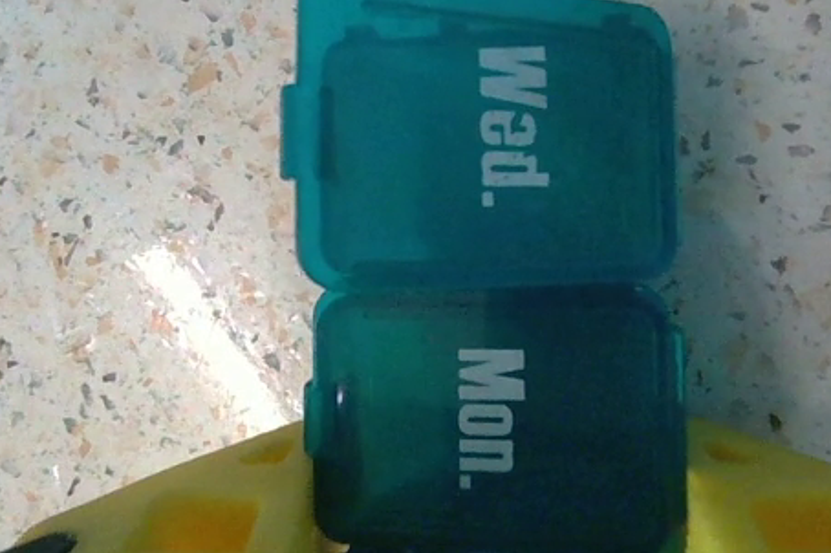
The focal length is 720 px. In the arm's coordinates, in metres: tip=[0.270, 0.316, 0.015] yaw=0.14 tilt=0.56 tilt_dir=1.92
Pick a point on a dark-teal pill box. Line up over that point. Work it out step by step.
Dark-teal pill box: at (489, 295)
Where the gripper would land: (502, 456)
Gap right in the image ≈ 0.001 m
Gap up in the image ≈ 0.022 m
Image right, in the arm's axes = (cos(yaw), sin(yaw)) = (cos(0.14), sin(0.14)) = (0.990, 0.140)
Image up, in the arm's axes = (-sin(yaw), cos(yaw)) = (-0.140, 0.990)
Move = gap right × image right + gap up × image up = 0.001 × (0.990, 0.140) + 0.022 × (-0.140, 0.990) = (-0.002, 0.022) m
Target = tip + move = (0.270, 0.316) + (-0.002, 0.022) = (0.268, 0.338) m
Distance to move = √((-0.002)² + 0.022²) = 0.022 m
Lined up to begin with (within 0.02 m)? 0.022 ≥ 0.02, so no
